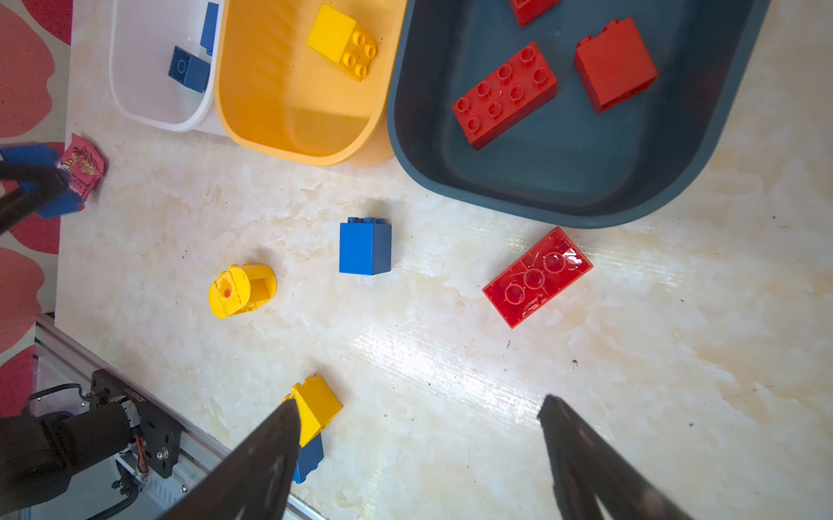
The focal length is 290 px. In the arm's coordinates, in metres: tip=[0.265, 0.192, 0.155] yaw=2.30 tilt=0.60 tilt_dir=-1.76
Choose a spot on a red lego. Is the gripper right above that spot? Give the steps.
Red lego: at (553, 264)
Going straight down, the gripper lands at: (488, 317)
Offset right in the image ≈ 0.046 m
Offset up in the image ≈ 0.041 m
Image right, in the arm's axes = (cos(yaw), sin(yaw)) = (cos(2.30), sin(2.30)) = (-0.666, 0.746)
Image up, in the arm's axes = (-sin(yaw), cos(yaw)) = (-0.746, -0.666)
Move = offset right × image right + offset up × image up = 0.046 × (-0.666, 0.746) + 0.041 × (-0.746, -0.666) = (-0.061, 0.007) m
New position = tip + move = (0.265, 0.192) + (-0.061, 0.007) = (0.204, 0.199) m
Distance to move = √((-0.061)² + 0.007²) = 0.061 m
Lined up (within 0.02 m)? 0.061 ≥ 0.02, so no
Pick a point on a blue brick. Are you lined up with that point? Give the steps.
Blue brick: at (365, 233)
Going straight down, the gripper lands at: (488, 317)
Offset right in the image ≈ -0.088 m
Offset up in the image ≈ 0.062 m
Image right, in the arm's axes = (cos(yaw), sin(yaw)) = (cos(2.30), sin(2.30)) = (-0.666, 0.746)
Image up, in the arm's axes = (-sin(yaw), cos(yaw)) = (-0.746, -0.666)
Move = offset right × image right + offset up × image up = -0.088 × (-0.666, 0.746) + 0.062 × (-0.746, -0.666) = (0.012, -0.107) m
New position = tip + move = (0.265, 0.192) + (0.012, -0.107) = (0.277, 0.085) m
Distance to move = √(0.012² + (-0.107)²) = 0.108 m
Lined up (within 0.02 m)? 0.108 ≥ 0.02, so no
